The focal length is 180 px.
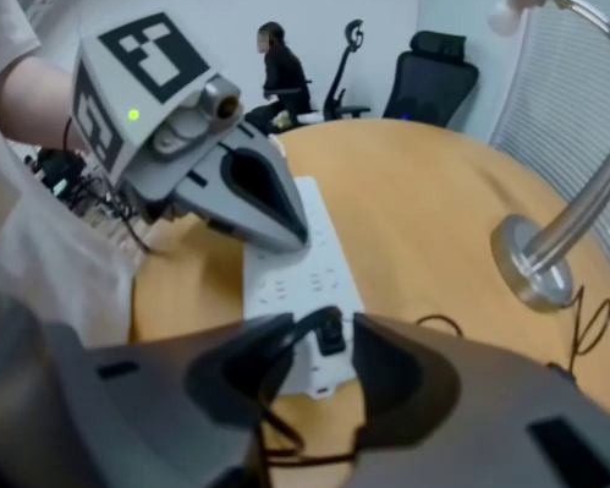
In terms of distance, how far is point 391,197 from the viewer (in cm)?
25.1

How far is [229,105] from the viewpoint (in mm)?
104

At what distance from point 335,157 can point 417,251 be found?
0.776 ft

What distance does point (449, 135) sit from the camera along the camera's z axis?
424 millimetres

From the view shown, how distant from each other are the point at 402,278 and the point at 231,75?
216.5 centimetres

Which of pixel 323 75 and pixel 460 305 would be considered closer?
pixel 460 305

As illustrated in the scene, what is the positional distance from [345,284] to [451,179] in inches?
12.51

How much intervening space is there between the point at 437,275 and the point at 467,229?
0.108m

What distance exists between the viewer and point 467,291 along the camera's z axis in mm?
157

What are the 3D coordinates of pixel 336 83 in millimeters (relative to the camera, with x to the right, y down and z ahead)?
(193, -1051, 939)

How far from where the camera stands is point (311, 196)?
0.220 m

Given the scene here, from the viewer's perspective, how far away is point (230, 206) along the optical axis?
11.7 cm

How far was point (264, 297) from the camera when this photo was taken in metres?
0.149

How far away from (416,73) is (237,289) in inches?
51.80

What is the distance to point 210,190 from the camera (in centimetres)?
11.0

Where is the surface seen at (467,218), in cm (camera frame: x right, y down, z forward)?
(24.5, -3.4, 21.7)

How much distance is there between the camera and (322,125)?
1.447 feet

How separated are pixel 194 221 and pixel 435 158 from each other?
48.7 centimetres

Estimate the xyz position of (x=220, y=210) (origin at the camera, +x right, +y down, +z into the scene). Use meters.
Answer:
(-0.054, -0.020, 0.112)

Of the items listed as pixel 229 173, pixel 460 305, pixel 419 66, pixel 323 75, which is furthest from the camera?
pixel 323 75

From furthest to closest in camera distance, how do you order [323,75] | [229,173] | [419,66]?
1. [323,75]
2. [419,66]
3. [229,173]

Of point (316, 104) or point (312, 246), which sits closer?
point (312, 246)

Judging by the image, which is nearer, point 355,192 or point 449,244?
point 449,244
